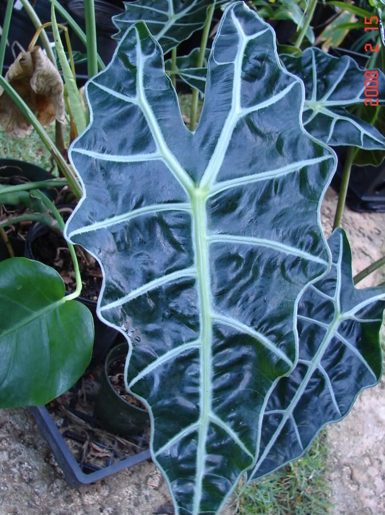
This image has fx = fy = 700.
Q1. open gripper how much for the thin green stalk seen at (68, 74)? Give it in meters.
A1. 0.010

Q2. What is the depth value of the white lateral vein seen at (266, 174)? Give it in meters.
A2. 0.550

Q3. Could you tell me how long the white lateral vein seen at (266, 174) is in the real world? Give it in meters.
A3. 0.100

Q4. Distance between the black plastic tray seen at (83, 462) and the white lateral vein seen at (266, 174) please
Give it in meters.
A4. 0.373

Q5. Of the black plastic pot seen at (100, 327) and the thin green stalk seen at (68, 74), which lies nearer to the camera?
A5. thin green stalk

